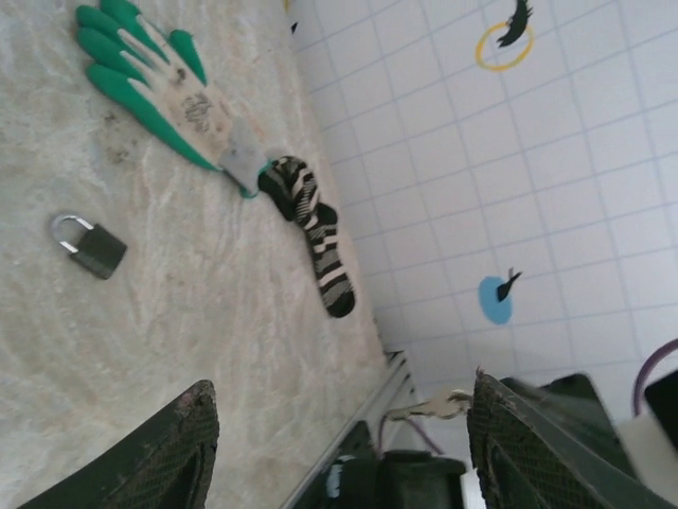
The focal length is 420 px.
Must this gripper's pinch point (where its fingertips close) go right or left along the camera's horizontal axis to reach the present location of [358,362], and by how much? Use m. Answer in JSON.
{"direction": "right", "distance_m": 0.029}

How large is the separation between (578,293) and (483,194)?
210 millimetres

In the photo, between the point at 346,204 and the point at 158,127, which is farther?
the point at 346,204

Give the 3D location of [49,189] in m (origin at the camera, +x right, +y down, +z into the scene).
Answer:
(-0.200, -0.047, 0.285)

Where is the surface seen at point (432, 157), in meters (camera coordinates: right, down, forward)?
(0.158, -0.165, 0.690)

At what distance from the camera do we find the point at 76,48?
32.7cm

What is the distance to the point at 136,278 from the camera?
32.8 cm

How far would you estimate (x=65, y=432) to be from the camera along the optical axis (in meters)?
0.260

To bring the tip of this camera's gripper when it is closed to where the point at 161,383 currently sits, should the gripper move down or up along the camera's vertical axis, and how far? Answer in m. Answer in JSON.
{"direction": "down", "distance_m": 0.067}

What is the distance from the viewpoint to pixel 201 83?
0.416 meters

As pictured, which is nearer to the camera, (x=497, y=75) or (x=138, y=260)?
(x=138, y=260)

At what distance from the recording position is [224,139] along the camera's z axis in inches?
16.96

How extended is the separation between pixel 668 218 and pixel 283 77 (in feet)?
1.914

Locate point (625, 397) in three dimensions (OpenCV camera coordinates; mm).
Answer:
(445, 217, 636)

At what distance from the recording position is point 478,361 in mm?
722

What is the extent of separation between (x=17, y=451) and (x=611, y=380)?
0.736 m

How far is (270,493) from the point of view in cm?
40.1

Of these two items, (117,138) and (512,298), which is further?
(512,298)

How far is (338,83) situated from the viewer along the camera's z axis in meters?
0.735

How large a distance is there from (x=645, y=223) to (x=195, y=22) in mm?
647

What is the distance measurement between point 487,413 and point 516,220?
24.81 inches

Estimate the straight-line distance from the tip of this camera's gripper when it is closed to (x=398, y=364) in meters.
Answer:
0.676

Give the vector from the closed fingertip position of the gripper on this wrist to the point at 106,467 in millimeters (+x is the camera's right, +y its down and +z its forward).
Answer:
(-35, -3, -36)

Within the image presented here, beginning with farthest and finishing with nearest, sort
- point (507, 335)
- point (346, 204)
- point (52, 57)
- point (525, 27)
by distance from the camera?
1. point (346, 204)
2. point (507, 335)
3. point (525, 27)
4. point (52, 57)

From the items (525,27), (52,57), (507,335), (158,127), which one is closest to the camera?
(52,57)

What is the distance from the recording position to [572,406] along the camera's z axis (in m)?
0.194

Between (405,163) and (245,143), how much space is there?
33.6cm
